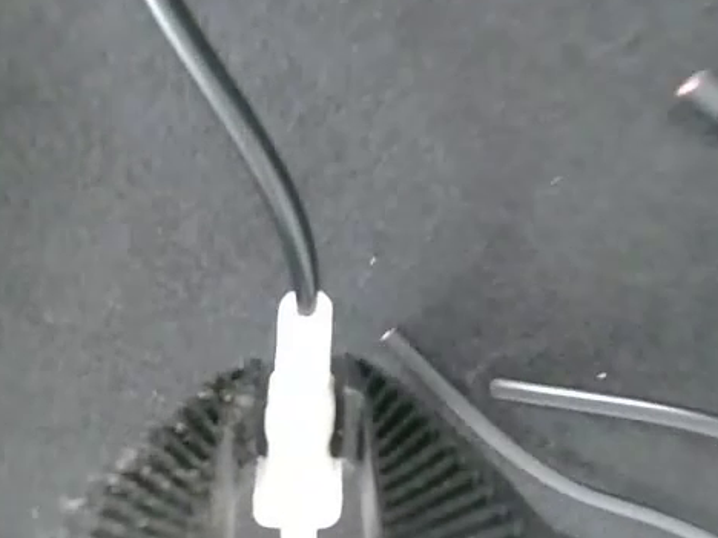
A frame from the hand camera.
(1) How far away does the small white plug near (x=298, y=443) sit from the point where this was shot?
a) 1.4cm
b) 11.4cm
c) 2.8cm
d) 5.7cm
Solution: b) 11.4cm
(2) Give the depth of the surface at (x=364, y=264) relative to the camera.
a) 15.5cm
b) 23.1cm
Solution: a) 15.5cm
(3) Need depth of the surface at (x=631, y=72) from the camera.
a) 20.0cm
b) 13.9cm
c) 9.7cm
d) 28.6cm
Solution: b) 13.9cm
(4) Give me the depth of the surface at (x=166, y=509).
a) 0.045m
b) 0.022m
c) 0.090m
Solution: c) 0.090m
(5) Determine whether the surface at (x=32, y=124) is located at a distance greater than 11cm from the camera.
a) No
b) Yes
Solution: b) Yes
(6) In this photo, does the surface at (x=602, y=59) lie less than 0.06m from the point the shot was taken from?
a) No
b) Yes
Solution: a) No
